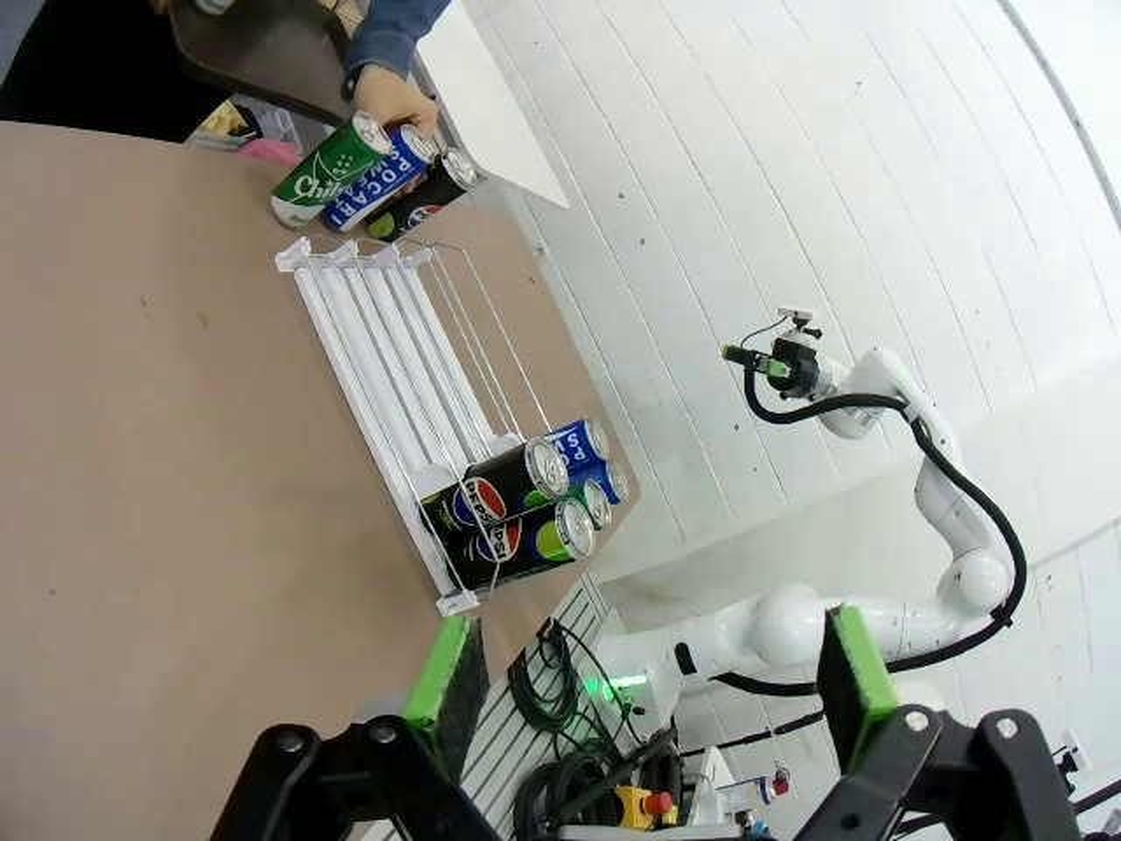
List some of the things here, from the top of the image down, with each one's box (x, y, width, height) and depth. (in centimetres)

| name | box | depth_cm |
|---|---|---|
| green soda can | [271, 110, 121, 118] | 51.5 |
| black pepsi can | [366, 147, 114, 95] | 66.3 |
| white wire rack | [275, 237, 278, 378] | 66.1 |
| black pepsi can | [420, 436, 149, 107] | 54.8 |
| green soda can | [527, 478, 84, 53] | 62.2 |
| green soda can | [448, 499, 148, 90] | 54.4 |
| red emergency stop button | [643, 792, 31, 23] | 88.5 |

